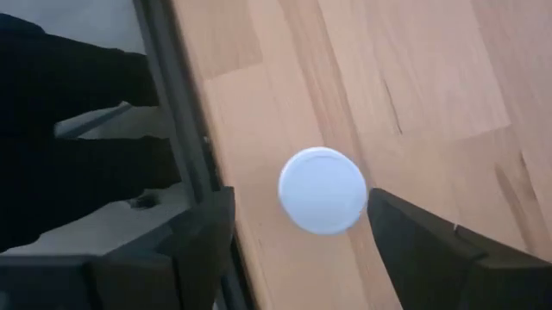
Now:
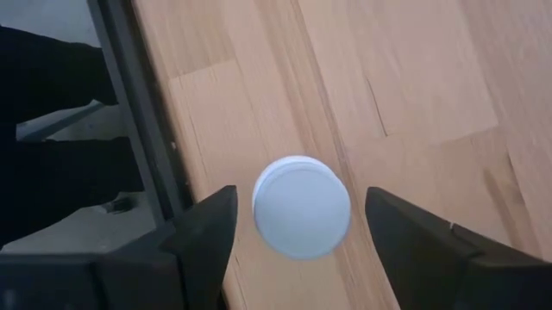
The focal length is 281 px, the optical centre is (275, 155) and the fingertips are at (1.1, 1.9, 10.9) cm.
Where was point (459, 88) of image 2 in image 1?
[472, 89]
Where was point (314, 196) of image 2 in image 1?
[333, 180]
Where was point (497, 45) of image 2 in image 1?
[510, 48]
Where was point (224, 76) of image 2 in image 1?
[253, 77]
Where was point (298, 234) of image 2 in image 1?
[319, 213]
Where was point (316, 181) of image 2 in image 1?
[335, 167]
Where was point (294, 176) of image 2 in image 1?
[317, 161]
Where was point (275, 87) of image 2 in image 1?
[299, 87]
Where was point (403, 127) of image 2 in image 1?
[417, 124]
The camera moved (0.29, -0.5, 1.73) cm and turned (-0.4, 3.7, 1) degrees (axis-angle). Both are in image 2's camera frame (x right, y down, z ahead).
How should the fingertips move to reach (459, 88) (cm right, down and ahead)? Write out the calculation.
In image 1: (472, 89)
Lens distortion: small, but there's too little parallax to triangulate reliably
Estimated depth ≈ 16.7 cm
Right of the camera ≈ 11.1 cm
Down from the camera ≈ -4.0 cm
From the fingertips = (right, down, depth) - fingertips = (11.1, -4.0, 16.7) - (1.1, 1.9, 10.9) = (10.0, -5.9, 5.8) cm
Is that point where the fingertips would close? no
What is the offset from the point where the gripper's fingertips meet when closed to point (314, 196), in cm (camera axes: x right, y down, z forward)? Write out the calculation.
In image 1: (333, 180)
Lens distortion: small
With the camera's turn undone = (333, 180) rotated by (0.4, -3.7, -1) degrees = (315, 177)
Parallax in y = 177 - 196 = -19 px
Pixels from centre = 177 - 155 = 22 px
Depth = (focal length * move down - pixels from centre * move ahead) / parallax = (281 * (-0.5) - 22 * 1.73) / (-19) = (-140.5 - 38.06) / (-19) = -178.56 / (-19) = 9.4 cm
Right of the camera = (x - centre x) * depth / focal length = (314 - 275) * 9.4 / 281 = 1.3 cm
Down from the camera = (y - centre y) * depth / focal length = (196 - 155) * 9.4 / 281 = 1.4 cm
From the fingertips = (right, down, depth) - fingertips = (1.3, 1.4, 9.4) - (1.1, 1.9, 10.9) = (0.2, -0.5, -1.5) cm
Is that point where the fingertips would close? yes
